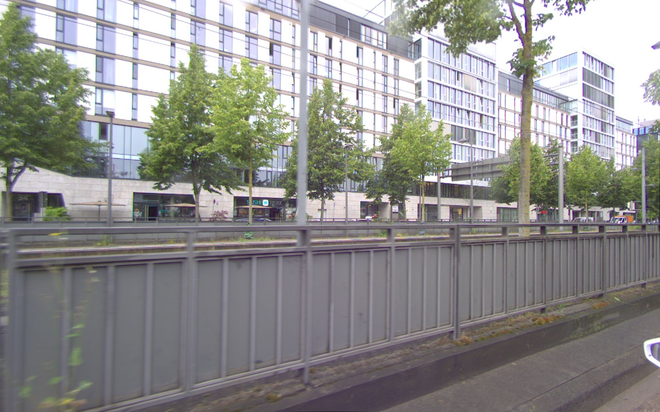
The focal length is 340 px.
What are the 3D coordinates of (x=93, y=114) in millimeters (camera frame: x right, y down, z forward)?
(-22411, -8453, 31716)

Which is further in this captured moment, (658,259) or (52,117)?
(52,117)

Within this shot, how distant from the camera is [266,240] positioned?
12098 mm

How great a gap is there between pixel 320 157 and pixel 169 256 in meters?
20.5

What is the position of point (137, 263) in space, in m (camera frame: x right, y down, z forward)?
(-4.99, 1.36, 8.64)

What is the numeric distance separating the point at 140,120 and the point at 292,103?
3757cm

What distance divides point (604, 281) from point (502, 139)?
69482 mm

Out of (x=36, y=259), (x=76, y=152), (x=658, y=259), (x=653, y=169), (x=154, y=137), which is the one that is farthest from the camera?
(x=653, y=169)

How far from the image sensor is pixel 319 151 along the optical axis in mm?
27612

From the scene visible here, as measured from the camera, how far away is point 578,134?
77.5m

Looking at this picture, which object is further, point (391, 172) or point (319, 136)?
point (391, 172)

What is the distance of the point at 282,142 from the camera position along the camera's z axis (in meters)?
14.5

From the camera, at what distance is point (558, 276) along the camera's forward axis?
3843mm

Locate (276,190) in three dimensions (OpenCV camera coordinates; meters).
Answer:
(-6.85, -2.11, 41.14)

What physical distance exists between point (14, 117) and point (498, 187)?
4707 cm

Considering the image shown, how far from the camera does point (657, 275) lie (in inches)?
219

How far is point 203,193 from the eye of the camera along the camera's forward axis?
121ft

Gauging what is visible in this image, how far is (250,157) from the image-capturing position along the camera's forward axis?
14483mm

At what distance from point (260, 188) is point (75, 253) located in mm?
31334

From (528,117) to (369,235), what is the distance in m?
11.8

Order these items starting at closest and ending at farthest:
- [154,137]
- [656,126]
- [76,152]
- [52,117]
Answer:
[656,126] → [52,117] → [76,152] → [154,137]

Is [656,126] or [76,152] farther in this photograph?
[76,152]

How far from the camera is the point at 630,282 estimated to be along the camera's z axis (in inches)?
198
